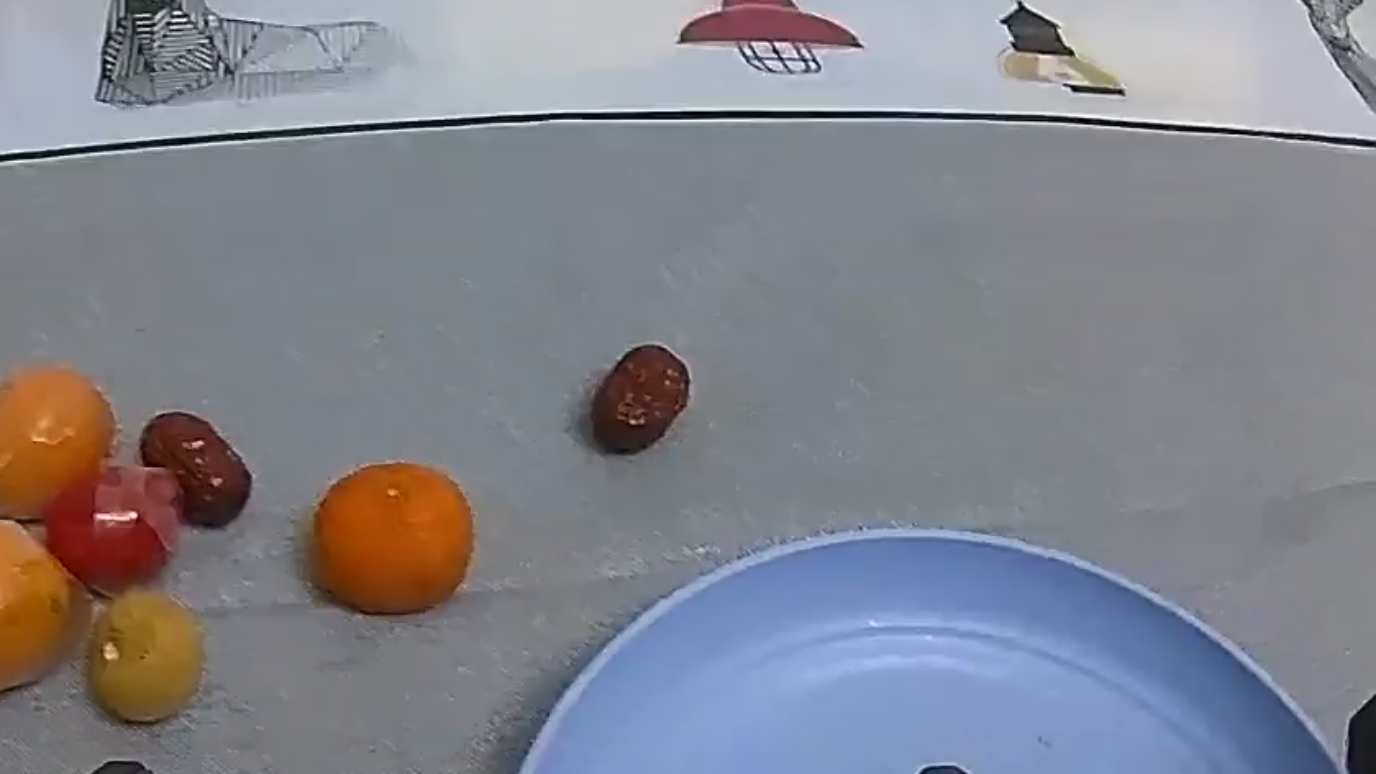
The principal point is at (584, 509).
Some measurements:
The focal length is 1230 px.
(1) Report x, y, z in meters for the tangerine, relative to the camera, with axes x right, y down, z forward.
Solution: (-0.033, 0.012, 0.280)
(2) Assuming the axes x right, y down, z forward, what is the location of the dark red date in meters relative to the camera?
Solution: (-0.086, -0.005, 0.298)
